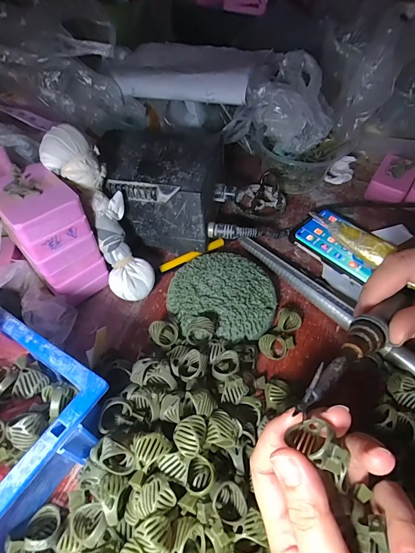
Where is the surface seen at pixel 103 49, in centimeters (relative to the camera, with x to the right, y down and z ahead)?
(-12.2, -26.5, 37.0)

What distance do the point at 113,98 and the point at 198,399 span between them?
1.297 feet

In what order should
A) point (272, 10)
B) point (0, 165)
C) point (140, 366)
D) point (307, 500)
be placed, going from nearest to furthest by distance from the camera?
point (307, 500) < point (140, 366) < point (0, 165) < point (272, 10)

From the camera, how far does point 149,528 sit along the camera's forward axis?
17.1 centimetres

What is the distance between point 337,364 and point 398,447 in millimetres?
124

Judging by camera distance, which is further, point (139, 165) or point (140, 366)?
point (139, 165)

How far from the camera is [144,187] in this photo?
0.995 ft

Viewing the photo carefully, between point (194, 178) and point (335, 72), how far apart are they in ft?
0.98

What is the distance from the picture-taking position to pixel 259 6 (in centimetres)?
46.2

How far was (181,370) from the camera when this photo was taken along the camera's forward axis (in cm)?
25.4

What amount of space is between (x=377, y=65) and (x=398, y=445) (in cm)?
43.3

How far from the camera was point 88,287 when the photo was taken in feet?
1.04

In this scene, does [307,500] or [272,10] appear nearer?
[307,500]

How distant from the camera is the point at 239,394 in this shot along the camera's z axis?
0.790 feet

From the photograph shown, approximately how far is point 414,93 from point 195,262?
360mm

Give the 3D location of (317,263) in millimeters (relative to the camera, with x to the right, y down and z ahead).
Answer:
(127, -15, 366)

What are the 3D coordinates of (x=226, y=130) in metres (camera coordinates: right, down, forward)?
(0.024, -0.183, 0.398)

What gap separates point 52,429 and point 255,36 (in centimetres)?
59.1

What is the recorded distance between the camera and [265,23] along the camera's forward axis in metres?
0.46

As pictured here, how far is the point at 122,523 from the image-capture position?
191 millimetres

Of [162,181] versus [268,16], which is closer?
[162,181]

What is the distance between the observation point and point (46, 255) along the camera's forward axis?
0.26 metres

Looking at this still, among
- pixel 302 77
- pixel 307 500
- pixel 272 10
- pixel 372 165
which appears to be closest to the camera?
pixel 307 500
